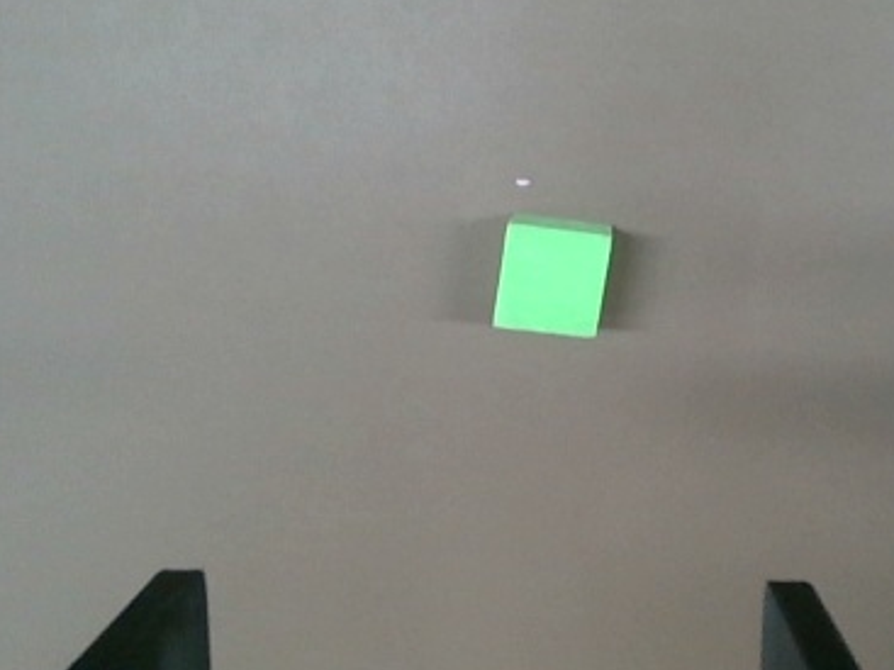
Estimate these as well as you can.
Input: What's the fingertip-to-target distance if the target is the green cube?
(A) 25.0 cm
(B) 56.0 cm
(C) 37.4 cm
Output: C
